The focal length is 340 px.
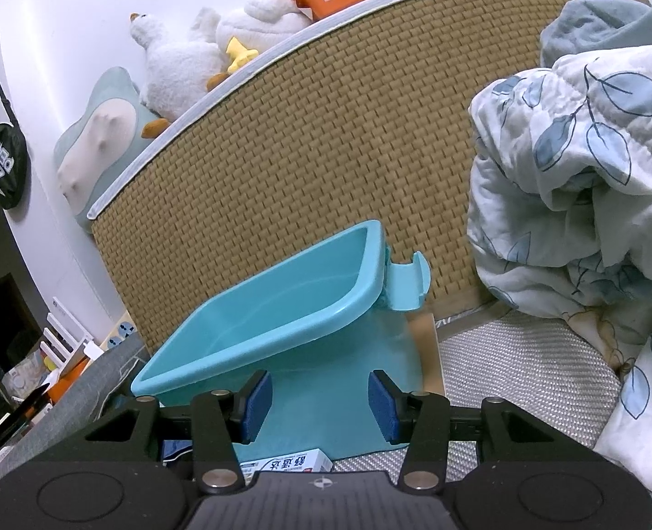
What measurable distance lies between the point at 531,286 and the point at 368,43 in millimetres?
359

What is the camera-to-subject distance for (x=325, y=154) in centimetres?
43.7

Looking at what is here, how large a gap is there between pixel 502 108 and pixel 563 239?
0.11 metres

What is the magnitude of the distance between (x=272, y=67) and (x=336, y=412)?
43.6 centimetres

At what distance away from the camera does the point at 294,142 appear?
44.2 cm

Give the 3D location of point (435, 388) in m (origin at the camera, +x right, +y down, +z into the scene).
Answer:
(0.106, 0.116, 0.298)

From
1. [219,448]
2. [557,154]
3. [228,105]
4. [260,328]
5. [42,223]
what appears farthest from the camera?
[42,223]

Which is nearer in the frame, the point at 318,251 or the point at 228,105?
the point at 318,251

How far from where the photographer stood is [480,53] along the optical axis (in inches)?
14.06

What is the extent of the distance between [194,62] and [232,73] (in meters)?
0.12

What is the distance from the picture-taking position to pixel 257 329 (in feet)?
1.35

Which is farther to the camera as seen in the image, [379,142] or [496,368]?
[379,142]

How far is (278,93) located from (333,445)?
0.43 m

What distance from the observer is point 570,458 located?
47 mm

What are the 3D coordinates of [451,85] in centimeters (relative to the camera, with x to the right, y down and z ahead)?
(16.2, -23.8, 37.9)

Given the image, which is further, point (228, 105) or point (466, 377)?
point (228, 105)

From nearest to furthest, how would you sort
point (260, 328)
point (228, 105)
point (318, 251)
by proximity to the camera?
point (318, 251) < point (260, 328) < point (228, 105)

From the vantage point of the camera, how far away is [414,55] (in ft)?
1.24

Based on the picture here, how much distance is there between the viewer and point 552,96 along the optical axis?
0.515ft

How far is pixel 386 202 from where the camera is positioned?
43.2 centimetres

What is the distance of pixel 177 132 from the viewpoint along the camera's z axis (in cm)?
47.0

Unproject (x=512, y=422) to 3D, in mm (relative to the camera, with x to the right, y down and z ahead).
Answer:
(47, 38, 69)

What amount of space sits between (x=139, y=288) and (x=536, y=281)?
61.2cm
